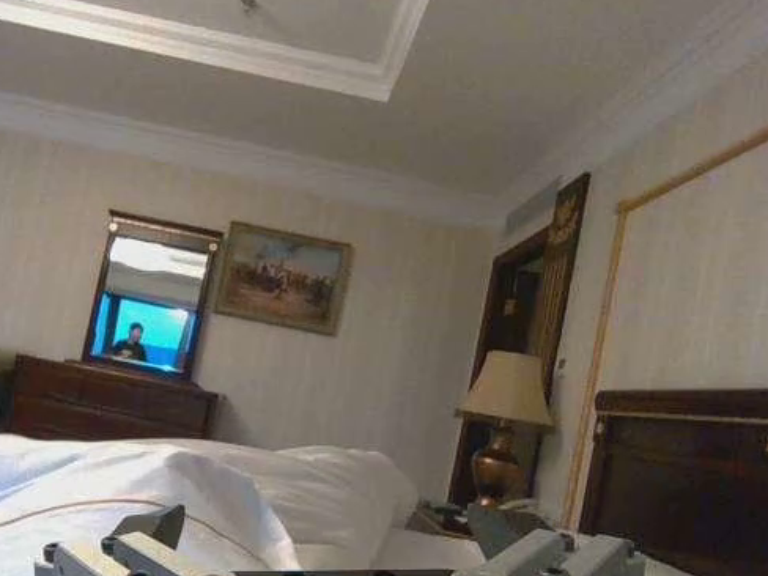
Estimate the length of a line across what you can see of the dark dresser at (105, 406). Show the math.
True size: about 109.4 cm
Edges: (13, 394), (209, 421)
Size in pixels = sqrt((209 - 13)^2 + (421 - 394)^2) = 198 px
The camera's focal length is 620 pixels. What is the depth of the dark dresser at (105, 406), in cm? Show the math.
Depth = focal length * true size / size in pixels = 620 * 109.4 / 198 = 342.6 cm
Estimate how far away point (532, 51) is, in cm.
246.9
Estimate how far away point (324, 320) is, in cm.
396.4
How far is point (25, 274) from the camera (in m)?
3.90
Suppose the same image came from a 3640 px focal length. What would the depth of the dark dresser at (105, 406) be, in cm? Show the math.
Depth = focal length * true size / size in pixels = 3640 * 109.4 / 198 = 2011.2 cm
